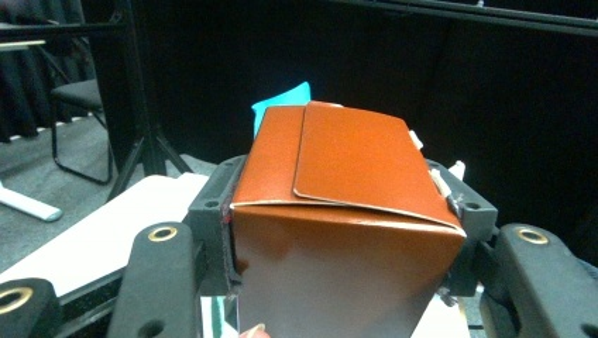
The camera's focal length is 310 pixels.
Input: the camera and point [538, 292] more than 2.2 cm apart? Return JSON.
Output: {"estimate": true}
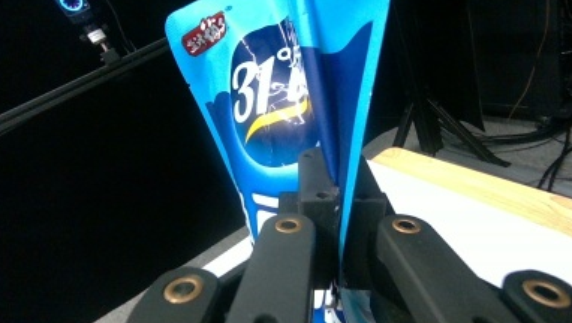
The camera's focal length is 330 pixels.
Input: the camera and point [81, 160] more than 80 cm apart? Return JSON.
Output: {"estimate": true}
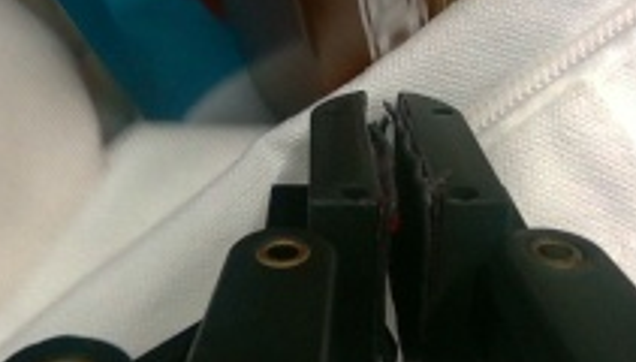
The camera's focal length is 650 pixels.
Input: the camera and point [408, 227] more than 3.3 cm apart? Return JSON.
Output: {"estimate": true}
